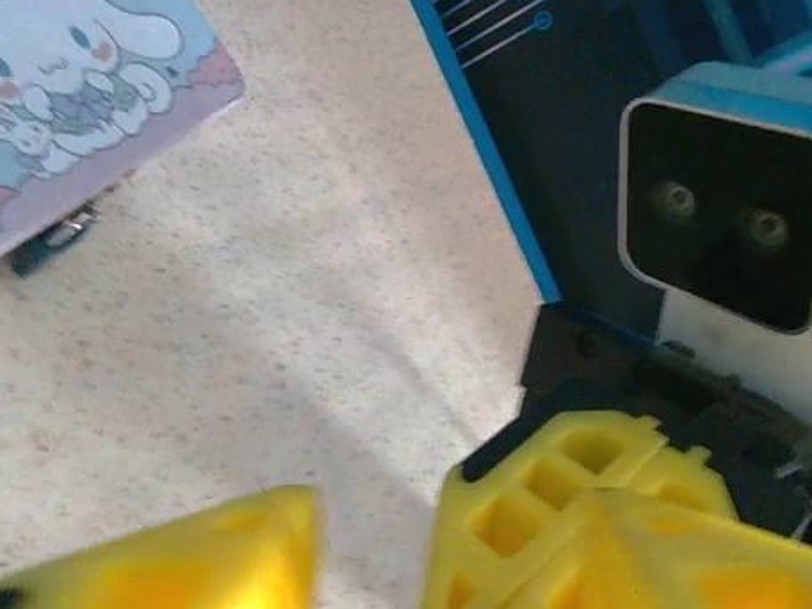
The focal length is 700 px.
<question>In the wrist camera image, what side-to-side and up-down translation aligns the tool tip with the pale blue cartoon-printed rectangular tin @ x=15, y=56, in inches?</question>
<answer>Just 5.5 inches left and 1.3 inches up.</answer>
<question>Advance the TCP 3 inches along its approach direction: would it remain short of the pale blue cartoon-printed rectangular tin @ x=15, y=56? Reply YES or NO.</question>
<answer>YES</answer>
